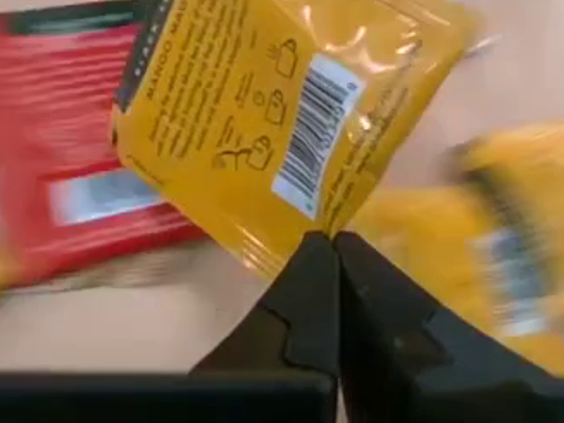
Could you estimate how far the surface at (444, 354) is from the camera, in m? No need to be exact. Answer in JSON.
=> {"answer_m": 0.06}
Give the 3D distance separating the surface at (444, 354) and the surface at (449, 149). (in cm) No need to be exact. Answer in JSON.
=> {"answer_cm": 14}
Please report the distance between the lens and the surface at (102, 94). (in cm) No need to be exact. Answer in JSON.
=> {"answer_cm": 15}
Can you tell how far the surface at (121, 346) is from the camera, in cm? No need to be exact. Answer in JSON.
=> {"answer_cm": 14}
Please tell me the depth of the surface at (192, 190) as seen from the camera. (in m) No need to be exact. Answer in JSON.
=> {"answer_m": 0.13}
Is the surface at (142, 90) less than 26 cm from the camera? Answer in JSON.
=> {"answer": true}
